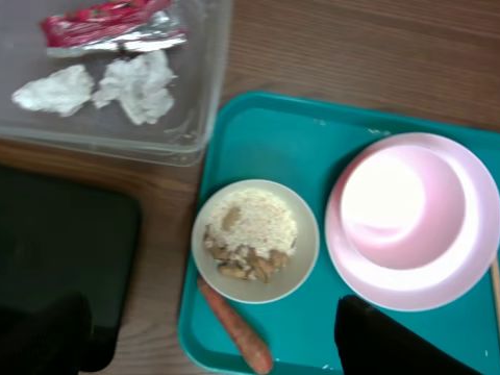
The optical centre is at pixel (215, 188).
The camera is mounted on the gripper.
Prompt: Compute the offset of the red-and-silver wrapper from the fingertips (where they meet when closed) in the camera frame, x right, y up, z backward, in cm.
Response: (-8.4, 18.3, -21.3)

